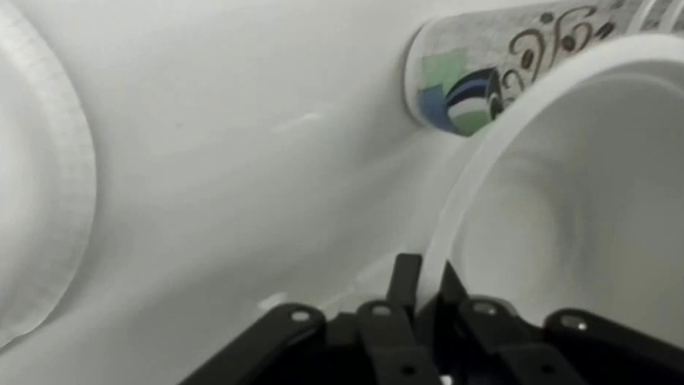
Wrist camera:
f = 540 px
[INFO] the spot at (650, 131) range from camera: 7.3 inches
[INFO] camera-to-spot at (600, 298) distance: 8.5 inches
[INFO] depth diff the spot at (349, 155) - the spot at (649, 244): 3.4 inches
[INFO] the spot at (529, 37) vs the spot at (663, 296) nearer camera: the spot at (663, 296)
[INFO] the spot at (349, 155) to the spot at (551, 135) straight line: 4.7 inches
